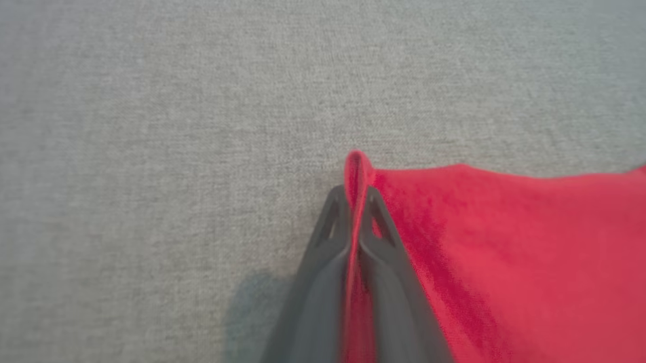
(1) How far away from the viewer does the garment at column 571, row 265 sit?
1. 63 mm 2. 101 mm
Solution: 2. 101 mm
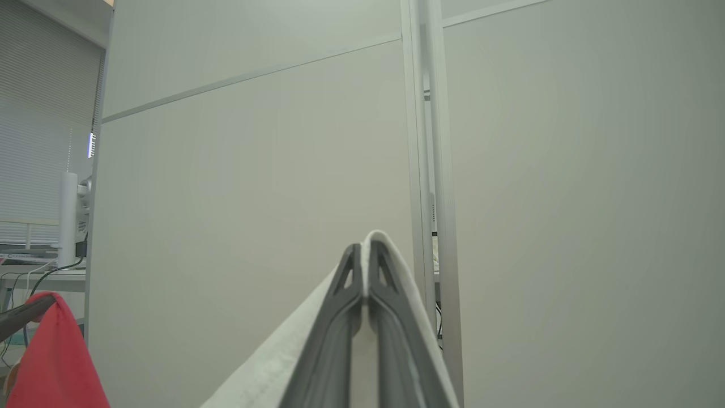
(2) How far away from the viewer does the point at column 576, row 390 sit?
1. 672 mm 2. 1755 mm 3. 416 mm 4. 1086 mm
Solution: 3. 416 mm
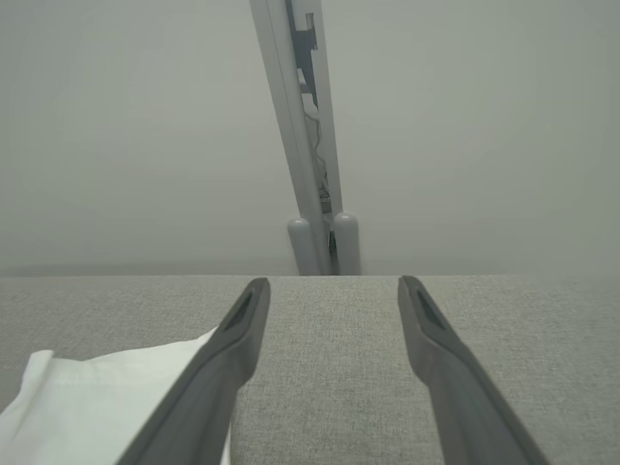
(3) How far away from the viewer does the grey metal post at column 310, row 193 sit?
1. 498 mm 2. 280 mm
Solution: 1. 498 mm
